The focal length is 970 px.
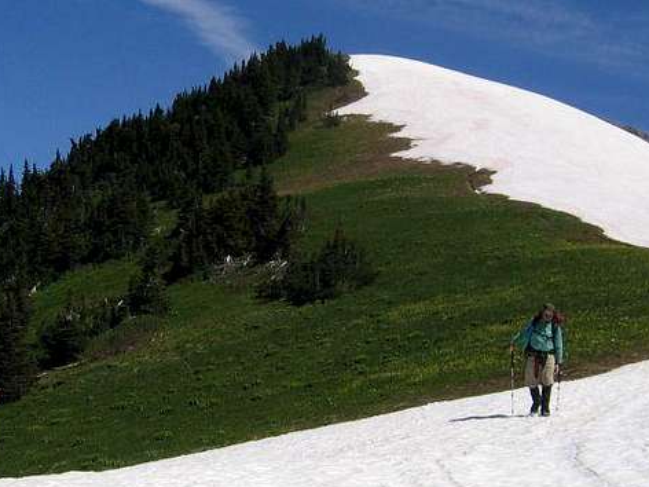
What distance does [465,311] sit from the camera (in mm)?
45797

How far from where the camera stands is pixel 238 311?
5811 cm

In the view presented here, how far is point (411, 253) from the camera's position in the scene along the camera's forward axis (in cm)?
5981

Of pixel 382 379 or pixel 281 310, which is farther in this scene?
pixel 281 310

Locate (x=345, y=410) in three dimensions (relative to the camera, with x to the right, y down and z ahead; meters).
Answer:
(0.68, 5.61, 32.97)

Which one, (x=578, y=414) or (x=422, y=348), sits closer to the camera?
(x=578, y=414)

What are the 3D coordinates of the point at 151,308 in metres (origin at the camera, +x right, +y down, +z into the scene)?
(-10.92, 4.15, 61.00)

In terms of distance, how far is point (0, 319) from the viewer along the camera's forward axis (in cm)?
5826

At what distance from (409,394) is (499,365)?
4010mm

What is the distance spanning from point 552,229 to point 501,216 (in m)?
4.01

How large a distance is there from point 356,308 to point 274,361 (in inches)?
318

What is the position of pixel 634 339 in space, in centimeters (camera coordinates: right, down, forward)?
(1187, 368, 3869)

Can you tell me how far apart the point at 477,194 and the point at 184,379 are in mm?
35334

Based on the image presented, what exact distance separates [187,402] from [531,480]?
26.3m

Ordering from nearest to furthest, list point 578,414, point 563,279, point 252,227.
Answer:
point 578,414 < point 563,279 < point 252,227

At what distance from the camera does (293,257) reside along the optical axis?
63.4 m

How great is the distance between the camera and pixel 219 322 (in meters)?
56.2

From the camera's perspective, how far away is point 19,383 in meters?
52.0

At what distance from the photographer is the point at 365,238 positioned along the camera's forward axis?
213 feet

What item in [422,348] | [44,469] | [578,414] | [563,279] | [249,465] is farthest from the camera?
[563,279]

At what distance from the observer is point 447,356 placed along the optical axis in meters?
38.6

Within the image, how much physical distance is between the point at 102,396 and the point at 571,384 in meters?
23.6

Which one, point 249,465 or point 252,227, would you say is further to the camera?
point 252,227
